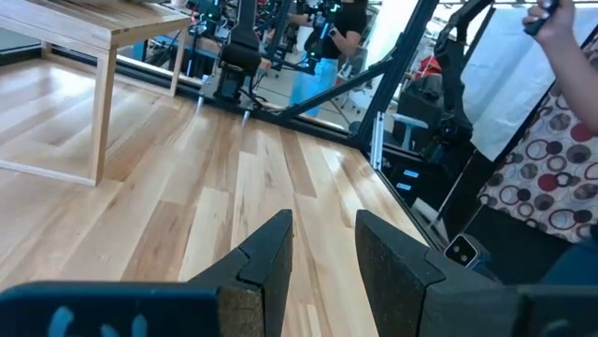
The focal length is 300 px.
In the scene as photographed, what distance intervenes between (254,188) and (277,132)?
0.282 meters

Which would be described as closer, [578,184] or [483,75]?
[578,184]

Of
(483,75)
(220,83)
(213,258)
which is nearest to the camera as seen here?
(213,258)

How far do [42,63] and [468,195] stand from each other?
2694 mm

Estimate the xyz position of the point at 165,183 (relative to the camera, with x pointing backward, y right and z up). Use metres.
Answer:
(-0.387, -0.174, -0.016)

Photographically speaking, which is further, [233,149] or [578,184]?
[578,184]

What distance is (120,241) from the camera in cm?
28.5

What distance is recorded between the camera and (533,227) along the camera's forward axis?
188.6 centimetres

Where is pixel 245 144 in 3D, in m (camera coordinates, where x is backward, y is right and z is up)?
(-0.584, -0.107, 0.051)

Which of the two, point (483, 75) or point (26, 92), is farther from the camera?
point (483, 75)

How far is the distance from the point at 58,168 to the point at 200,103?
1.280 ft

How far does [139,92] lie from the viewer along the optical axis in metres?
0.630

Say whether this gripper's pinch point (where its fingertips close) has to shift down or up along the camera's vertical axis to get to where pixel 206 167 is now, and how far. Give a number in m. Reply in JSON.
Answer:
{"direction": "up", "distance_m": 0.025}

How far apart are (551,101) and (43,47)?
2.463 meters

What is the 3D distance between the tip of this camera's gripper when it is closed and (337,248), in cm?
29.9

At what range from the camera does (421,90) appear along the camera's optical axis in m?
2.543

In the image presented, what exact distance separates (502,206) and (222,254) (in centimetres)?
228.1

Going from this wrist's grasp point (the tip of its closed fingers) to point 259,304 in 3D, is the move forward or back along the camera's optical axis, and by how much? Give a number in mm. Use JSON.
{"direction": "back", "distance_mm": 57}

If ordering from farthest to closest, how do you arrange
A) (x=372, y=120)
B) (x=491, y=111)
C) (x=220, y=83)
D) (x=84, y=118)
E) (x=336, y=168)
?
(x=491, y=111) → (x=372, y=120) → (x=220, y=83) → (x=336, y=168) → (x=84, y=118)

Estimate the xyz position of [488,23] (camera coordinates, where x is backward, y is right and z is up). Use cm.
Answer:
(-252.5, 158.0, 124.1)

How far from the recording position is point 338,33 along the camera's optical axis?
2.094 meters

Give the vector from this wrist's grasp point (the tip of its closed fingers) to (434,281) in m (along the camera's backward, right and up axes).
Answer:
(0.050, 0.017, -0.003)

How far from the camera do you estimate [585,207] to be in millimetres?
1665

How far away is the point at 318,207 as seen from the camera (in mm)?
470

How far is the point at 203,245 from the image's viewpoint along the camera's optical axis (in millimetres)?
317

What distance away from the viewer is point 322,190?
0.530m

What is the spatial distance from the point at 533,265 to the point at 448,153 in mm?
1565
